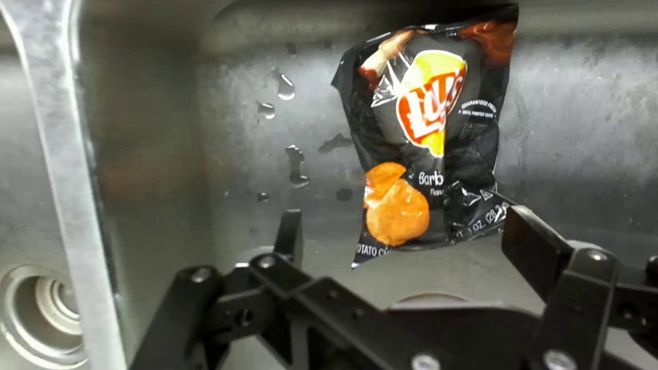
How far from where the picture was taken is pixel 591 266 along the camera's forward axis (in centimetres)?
10.5

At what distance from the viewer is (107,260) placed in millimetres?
189

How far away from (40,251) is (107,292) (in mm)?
226

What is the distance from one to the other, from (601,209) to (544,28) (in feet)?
0.423

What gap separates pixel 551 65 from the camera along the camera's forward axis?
23.9 centimetres

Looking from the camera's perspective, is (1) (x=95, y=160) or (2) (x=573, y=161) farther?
(2) (x=573, y=161)

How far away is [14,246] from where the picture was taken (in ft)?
1.159

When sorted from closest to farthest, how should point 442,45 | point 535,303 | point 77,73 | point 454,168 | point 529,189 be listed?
point 77,73
point 442,45
point 454,168
point 529,189
point 535,303

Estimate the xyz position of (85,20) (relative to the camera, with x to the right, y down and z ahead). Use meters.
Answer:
(-0.107, -0.070, 0.163)

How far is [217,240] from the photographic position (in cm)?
29.9

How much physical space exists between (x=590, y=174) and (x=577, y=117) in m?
0.040

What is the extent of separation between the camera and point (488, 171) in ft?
0.821

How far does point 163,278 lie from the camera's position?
0.232 metres

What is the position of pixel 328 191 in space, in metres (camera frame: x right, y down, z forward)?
(-0.003, 0.009, 0.288)

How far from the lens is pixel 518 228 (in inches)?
5.82

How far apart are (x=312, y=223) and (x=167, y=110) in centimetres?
13.2

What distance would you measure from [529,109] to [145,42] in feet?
0.782

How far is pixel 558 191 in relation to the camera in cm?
26.0

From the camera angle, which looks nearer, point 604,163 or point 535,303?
point 604,163

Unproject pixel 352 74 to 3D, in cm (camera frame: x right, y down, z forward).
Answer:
(1.2, -6.2, 22.0)

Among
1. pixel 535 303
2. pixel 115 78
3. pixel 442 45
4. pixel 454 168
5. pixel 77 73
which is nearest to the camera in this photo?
pixel 77 73

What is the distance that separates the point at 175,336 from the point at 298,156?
208 millimetres

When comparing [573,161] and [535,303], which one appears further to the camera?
[535,303]
